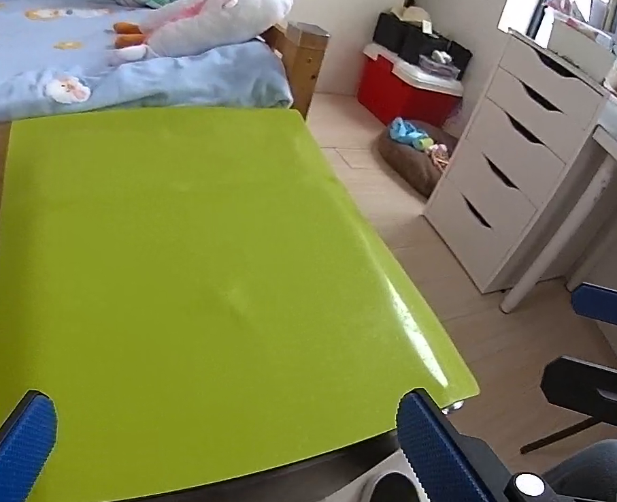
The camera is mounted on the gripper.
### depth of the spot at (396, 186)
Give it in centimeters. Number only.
146.7

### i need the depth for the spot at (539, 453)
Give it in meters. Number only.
0.835

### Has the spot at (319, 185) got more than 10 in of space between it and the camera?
yes

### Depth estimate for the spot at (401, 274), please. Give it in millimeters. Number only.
526

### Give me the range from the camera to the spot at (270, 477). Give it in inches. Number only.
12.4

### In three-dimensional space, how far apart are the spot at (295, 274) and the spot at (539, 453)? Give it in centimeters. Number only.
84.3

